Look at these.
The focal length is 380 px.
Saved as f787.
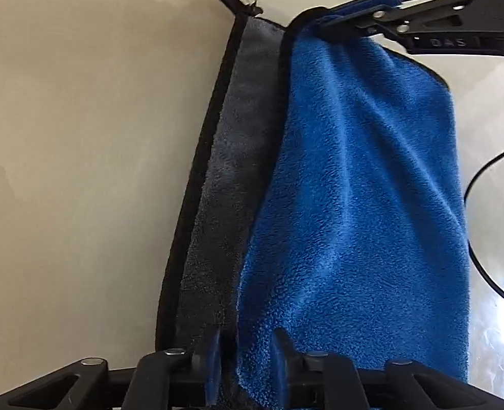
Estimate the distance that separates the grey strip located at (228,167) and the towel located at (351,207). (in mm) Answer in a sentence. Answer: It's about 69 millimeters.
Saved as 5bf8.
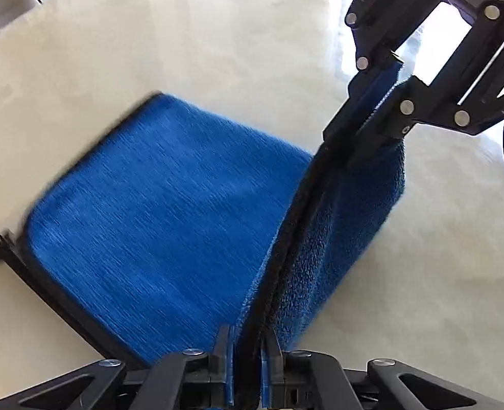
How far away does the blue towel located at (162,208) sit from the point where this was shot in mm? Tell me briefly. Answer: 246 millimeters.
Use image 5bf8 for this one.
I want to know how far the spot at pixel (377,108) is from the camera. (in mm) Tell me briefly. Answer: 183 millimeters from the camera.
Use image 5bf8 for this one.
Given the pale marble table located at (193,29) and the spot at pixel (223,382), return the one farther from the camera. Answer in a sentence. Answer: The more distant is the pale marble table located at (193,29).
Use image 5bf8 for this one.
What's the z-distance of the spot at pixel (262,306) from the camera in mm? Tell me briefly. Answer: Estimated at 140 millimeters.
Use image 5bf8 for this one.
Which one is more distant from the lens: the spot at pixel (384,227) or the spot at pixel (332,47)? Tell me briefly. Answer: The spot at pixel (332,47), by depth.
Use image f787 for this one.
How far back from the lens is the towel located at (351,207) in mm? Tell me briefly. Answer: About 203 millimeters.
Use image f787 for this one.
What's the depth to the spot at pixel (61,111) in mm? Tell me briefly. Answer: About 197 millimeters from the camera.
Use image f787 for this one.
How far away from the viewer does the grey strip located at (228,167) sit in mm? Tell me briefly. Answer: Around 202 millimeters.
